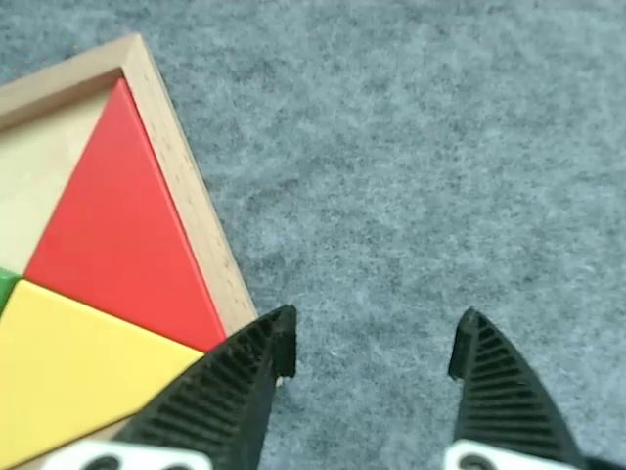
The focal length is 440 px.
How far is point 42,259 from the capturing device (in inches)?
5.20

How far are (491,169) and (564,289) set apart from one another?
4.4 cm

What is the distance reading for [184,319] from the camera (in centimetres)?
13.0

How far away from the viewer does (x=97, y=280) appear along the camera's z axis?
131 mm

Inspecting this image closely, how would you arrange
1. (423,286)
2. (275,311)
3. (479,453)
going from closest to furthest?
(479,453) → (275,311) → (423,286)

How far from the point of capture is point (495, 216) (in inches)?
5.66

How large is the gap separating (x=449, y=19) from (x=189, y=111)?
0.315ft

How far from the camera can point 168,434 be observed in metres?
0.08

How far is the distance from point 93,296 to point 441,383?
108 millimetres

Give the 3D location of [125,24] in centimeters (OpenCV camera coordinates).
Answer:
(-7.0, -7.4, 15.5)

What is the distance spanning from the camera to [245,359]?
0.320 ft

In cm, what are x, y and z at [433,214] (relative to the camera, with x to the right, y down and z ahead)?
(3.5, -0.7, 14.4)

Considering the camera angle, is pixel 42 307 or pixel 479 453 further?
pixel 42 307

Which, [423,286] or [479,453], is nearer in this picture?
[479,453]

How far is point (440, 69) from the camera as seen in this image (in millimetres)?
152

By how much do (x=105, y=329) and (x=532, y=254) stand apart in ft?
0.44

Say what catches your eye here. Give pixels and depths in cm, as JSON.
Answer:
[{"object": "tray", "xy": [187, 187], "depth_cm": 13.7}]

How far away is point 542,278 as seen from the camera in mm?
140
